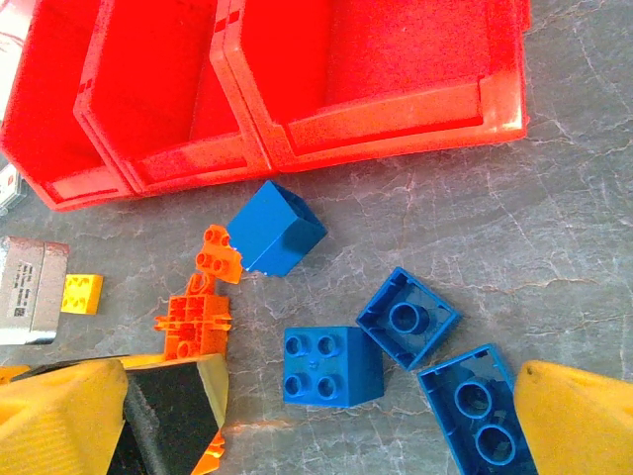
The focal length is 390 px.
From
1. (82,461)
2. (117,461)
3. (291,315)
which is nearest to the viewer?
(82,461)

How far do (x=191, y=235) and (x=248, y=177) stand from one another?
0.081 metres

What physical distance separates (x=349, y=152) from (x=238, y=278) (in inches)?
4.35

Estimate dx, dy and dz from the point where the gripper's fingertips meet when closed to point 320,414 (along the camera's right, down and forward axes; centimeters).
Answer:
(0.0, 5.7, 10.3)

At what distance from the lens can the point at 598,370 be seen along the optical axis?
14.5 cm

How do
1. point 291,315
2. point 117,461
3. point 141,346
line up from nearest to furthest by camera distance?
point 117,461 → point 291,315 → point 141,346

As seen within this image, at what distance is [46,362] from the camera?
0.334 metres

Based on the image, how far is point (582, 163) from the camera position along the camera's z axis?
0.537 ft

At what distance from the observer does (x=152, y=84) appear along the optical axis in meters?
0.273

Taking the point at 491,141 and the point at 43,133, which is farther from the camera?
the point at 43,133

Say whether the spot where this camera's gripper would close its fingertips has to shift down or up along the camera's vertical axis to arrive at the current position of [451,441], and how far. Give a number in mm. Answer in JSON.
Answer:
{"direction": "down", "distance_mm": 42}

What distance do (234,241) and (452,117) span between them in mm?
126

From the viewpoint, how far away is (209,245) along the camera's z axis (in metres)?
0.252

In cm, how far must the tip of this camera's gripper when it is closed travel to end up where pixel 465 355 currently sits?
7.8

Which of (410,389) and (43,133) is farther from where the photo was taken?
(43,133)

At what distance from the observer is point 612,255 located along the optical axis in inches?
5.94

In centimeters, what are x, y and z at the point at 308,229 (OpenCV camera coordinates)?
(-0.7, -0.3, 20.6)

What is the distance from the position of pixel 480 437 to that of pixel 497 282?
64mm

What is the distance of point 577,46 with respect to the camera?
6.93 inches

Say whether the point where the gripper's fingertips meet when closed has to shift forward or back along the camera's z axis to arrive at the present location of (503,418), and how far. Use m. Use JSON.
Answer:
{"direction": "forward", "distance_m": 0.049}

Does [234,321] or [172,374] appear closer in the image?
[172,374]

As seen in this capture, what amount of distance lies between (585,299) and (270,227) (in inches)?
5.63

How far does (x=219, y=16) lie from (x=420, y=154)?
0.398ft

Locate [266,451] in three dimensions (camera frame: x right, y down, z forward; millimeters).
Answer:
(-29, 117, 207)

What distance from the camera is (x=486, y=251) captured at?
17.5 cm

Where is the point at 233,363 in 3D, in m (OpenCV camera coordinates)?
(-0.052, 0.078, 0.232)

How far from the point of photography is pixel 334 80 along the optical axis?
0.787 feet
